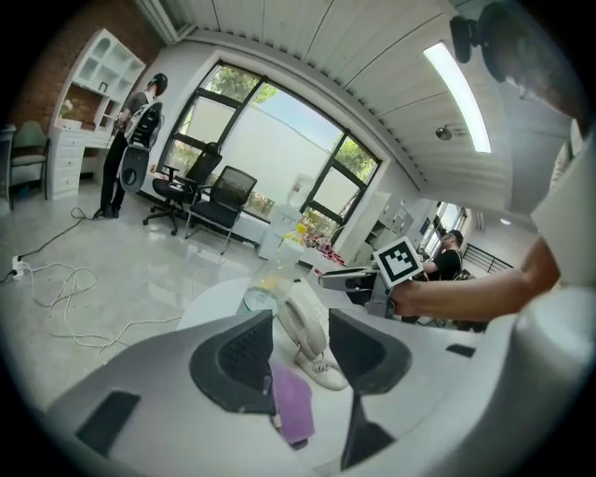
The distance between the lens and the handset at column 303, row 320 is 0.31 m.
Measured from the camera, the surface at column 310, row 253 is 2.53 m away.
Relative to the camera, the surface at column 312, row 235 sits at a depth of 2.76 m.
